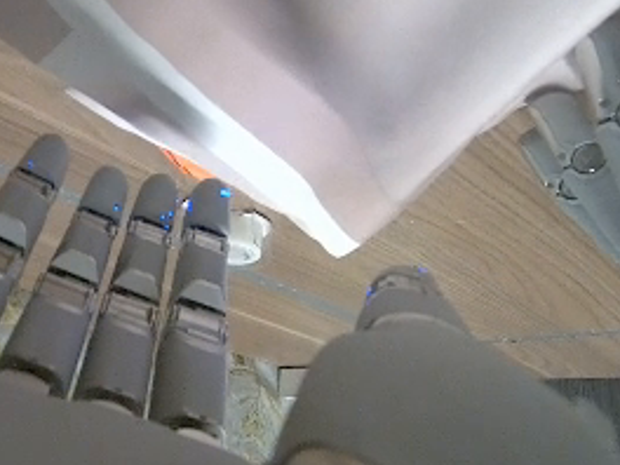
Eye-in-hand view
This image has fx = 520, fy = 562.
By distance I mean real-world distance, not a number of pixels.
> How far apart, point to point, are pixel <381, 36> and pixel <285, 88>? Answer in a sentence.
The distance is about 3.3 centimetres.
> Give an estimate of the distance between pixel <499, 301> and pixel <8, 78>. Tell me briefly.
Roughly 44.7 centimetres.
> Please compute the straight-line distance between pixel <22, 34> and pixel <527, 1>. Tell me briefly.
Estimated: 14.5 centimetres.
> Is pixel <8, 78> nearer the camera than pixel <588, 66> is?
No
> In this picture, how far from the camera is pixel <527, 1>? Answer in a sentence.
I'd say 14.2 centimetres.
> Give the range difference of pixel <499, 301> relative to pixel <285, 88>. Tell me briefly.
Something like 35.7 centimetres.
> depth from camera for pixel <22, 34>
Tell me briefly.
Estimated at 16.4 centimetres.
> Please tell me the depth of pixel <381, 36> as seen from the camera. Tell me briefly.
15.6 centimetres, roughly.
